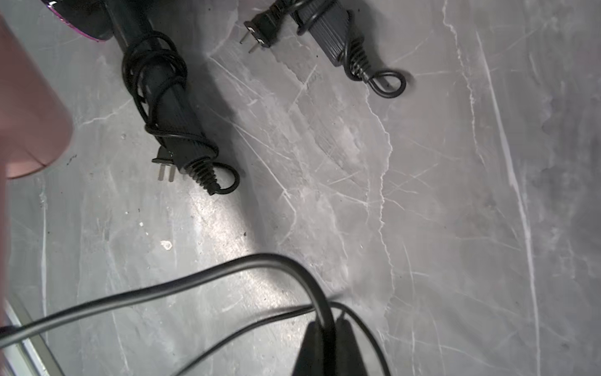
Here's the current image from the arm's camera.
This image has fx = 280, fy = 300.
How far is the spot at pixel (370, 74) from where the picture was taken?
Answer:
23.5 cm
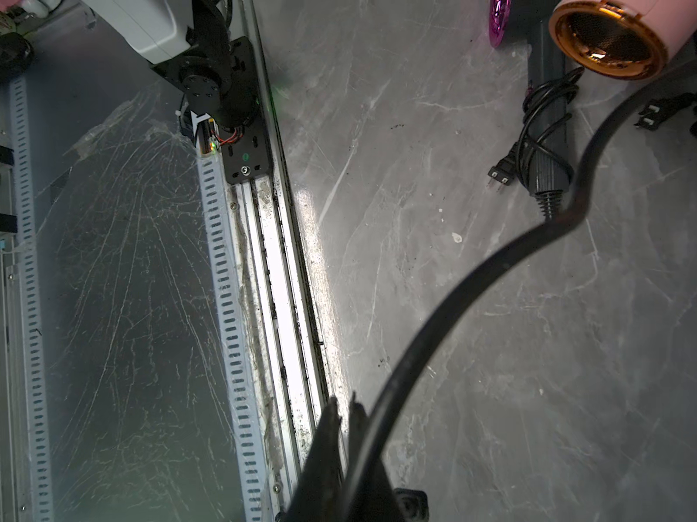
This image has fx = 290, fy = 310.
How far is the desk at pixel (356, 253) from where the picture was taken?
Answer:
38.0 cm
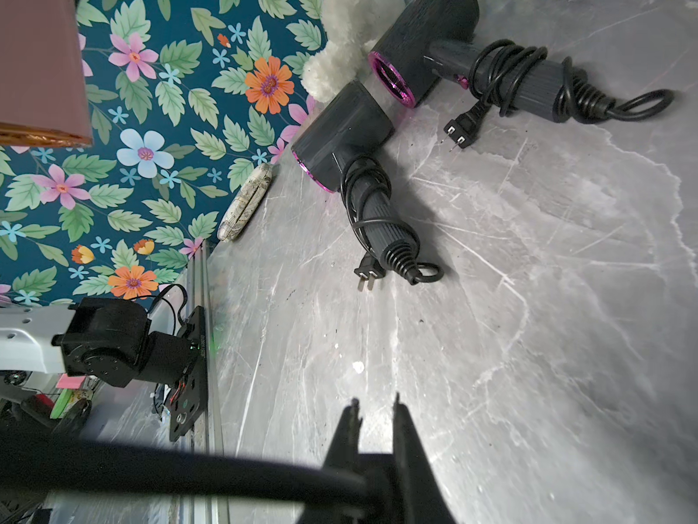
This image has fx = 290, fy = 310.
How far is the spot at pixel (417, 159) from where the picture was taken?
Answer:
31.6 cm
